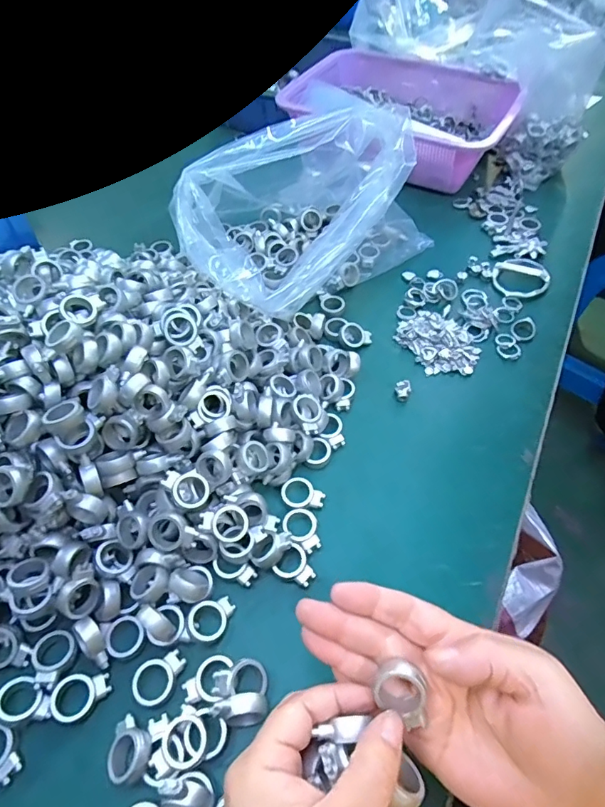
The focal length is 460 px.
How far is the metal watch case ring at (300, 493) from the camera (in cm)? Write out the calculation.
Endpoints: (280, 496), (325, 496)
Actual span ≈ 3.6 cm
Span in pixels = 325 - 280 = 45 px
Depth = focal length × actual span / span in pixels = 460 × 3.6 / 45 = 36.8 cm
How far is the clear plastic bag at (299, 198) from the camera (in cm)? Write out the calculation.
Endpoints: (179, 248), (414, 152)
Actual span ≈ 27.1 cm
Span in pixels = √((414 - 179)² + (248 - 152)²) = 254 px
Depth = focal length × actual span / span in pixels = 460 × 27.1 / 254 = 49.1 cm
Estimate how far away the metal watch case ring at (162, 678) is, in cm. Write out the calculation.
Endpoints: (175, 649), (146, 707)
Actual span ≈ 4.2 cm
Span in pixels = √((175 - 146)² + (707 - 649)²) = 65 px
Depth = focal length × actual span / span in pixels = 460 × 4.2 / 65 = 29.7 cm
